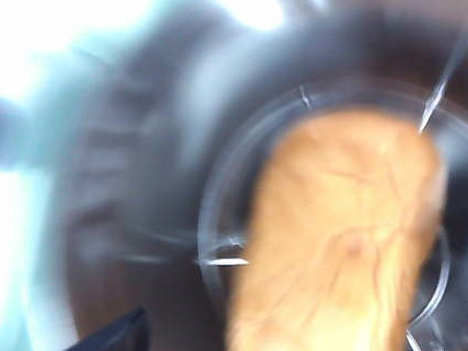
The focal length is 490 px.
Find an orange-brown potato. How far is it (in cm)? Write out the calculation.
Location: (332, 283)
Edge pixels: (244, 248), (414, 295)
Size in the image = sqrt((414 - 244)**2 + (295 - 248)**2) = 176 px
True size ~ 5.3 cm
Depth = focal length * true size / size in the image = 490 * 5.3 / 176 = 14.8 cm
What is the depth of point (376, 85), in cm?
20.4
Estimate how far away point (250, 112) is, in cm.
20.4
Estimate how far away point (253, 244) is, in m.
0.150
